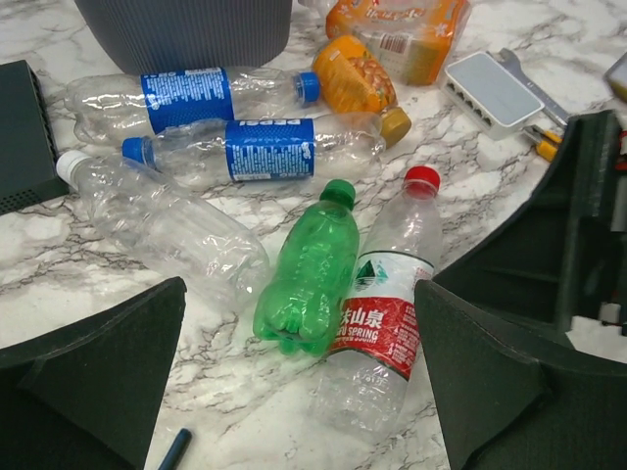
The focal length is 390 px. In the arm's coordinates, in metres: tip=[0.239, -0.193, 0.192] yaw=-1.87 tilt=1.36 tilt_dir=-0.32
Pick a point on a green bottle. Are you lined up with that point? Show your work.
Green bottle: pixel (297, 313)
Spot straight below the gripper: (285, 366)
Offset right in the picture ≈ 0.005 m
Offset up in the picture ≈ 0.024 m
Picture right, in the arm's axes = (cos(yaw), sin(yaw)) = (cos(-1.87), sin(-1.87)) = (-0.295, -0.956)
Picture up, in the arm's axes = (-sin(yaw), cos(yaw)) = (0.956, -0.295)
Move = offset right · picture right + offset up · picture up = 0.005 · (-0.295, -0.956) + 0.024 · (0.956, -0.295) = (0.021, -0.012) m
Goal = tip + move = (0.239, -0.193) + (0.021, -0.012) = (0.260, -0.205) m
Distance to move = √(0.021² + (-0.012)²) = 0.024 m
Lined up (within 0.02 m)? 0.024 ≥ 0.02, so no
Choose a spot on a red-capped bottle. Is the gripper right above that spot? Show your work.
Red-capped bottle: pixel (360, 399)
Spot straight below the gripper: (285, 366)
Offset right in the picture ≈ 0.048 m
Offset up in the picture ≈ -0.029 m
Picture right, in the arm's axes = (cos(yaw), sin(yaw)) = (cos(-1.87), sin(-1.87)) = (-0.295, -0.956)
Picture up, in the arm's axes = (-sin(yaw), cos(yaw)) = (0.956, -0.295)
Move = offset right · picture right + offset up · picture up = 0.048 · (-0.295, -0.956) + (-0.029) · (0.956, -0.295) = (-0.042, -0.037) m
Goal = tip + move = (0.239, -0.193) + (-0.042, -0.037) = (0.197, -0.230) m
Distance to move = √((-0.042)² + (-0.037)²) = 0.056 m
Lined up (within 0.02 m)? 0.056 ≥ 0.02, so no
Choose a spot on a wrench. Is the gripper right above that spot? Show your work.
Wrench: pixel (558, 115)
Spot straight below the gripper: (285, 366)
Offset right in the picture ≈ 0.308 m
Offset up in the picture ≈ 0.281 m
Picture right, in the arm's axes = (cos(yaw), sin(yaw)) = (cos(-1.87), sin(-1.87)) = (-0.295, -0.956)
Picture up, in the arm's axes = (-sin(yaw), cos(yaw)) = (0.956, -0.295)
Move = offset right · picture right + offset up · picture up = 0.308 · (-0.295, -0.956) + 0.281 · (0.956, -0.295) = (0.178, -0.377) m
Goal = tip + move = (0.239, -0.193) + (0.178, -0.377) = (0.417, -0.570) m
Distance to move = √(0.178² + (-0.377)²) = 0.417 m
Lined up (within 0.02 m)? 0.417 ≥ 0.02, so no
